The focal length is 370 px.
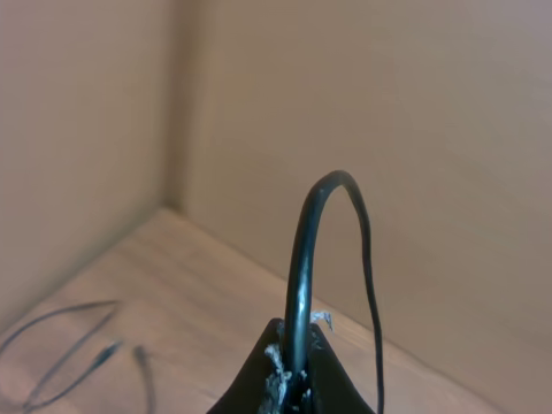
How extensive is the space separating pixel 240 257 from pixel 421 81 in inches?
19.13

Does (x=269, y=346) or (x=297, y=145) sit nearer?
(x=269, y=346)

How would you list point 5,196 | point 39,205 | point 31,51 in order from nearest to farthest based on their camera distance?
point 31,51 → point 5,196 → point 39,205

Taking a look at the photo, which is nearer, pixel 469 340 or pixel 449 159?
pixel 449 159

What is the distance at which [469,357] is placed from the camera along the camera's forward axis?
64.1cm

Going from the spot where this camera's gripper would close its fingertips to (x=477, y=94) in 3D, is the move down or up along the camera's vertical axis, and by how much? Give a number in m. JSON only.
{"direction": "up", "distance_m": 0.161}

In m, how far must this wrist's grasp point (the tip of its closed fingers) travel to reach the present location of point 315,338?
0.02

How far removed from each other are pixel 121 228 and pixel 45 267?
15.6 centimetres

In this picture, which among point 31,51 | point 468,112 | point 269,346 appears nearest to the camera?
point 269,346

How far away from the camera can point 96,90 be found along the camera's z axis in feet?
1.89

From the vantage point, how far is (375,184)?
53.5 centimetres

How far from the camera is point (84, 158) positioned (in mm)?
621

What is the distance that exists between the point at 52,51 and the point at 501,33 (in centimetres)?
52.2

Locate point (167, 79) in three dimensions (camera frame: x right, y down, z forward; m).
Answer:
(-0.171, -0.201, 0.602)

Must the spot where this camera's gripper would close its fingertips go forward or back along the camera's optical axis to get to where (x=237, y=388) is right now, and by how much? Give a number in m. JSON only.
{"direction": "back", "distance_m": 0.033}

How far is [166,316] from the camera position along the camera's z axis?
2.183 ft

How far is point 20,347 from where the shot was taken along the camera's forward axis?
0.59 meters

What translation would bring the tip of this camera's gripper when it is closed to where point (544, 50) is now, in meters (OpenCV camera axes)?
(0.265, -0.192, 0.260)

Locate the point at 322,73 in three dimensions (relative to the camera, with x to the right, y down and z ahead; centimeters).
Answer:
(6.1, -17.3, 47.8)

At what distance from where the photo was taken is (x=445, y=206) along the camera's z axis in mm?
502

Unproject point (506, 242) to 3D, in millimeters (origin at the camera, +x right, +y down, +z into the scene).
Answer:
(317, 48, 491)

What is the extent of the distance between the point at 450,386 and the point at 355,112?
544mm

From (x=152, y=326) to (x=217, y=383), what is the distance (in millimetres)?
150

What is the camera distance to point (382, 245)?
1.940ft

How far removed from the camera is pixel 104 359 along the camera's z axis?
1.963 feet

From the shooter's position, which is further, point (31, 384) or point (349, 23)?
point (31, 384)

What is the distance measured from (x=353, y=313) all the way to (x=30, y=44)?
0.65 metres
